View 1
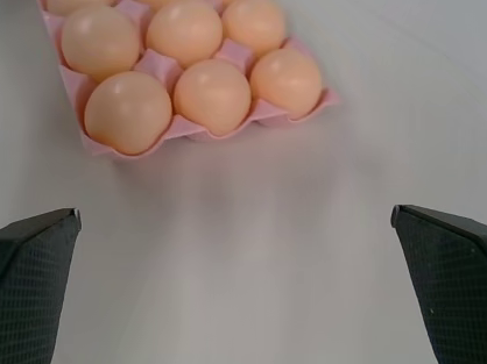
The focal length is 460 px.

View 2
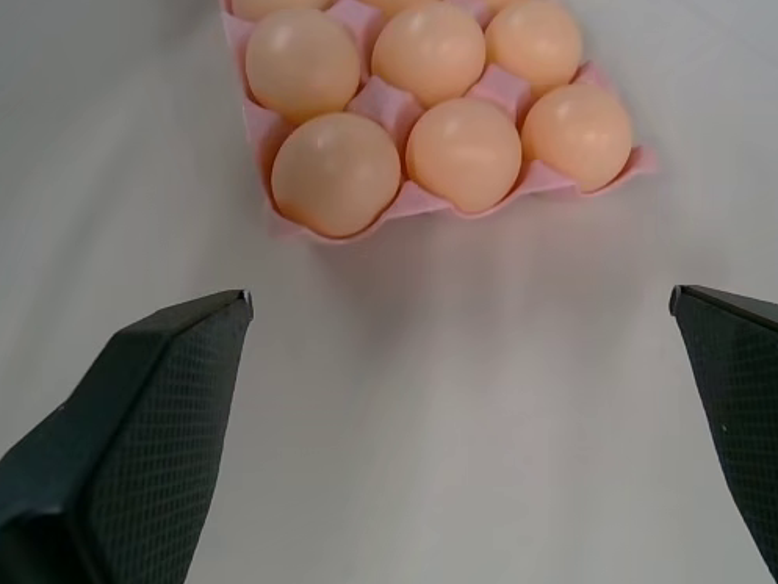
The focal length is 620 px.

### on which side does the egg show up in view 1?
left

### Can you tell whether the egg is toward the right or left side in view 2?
right

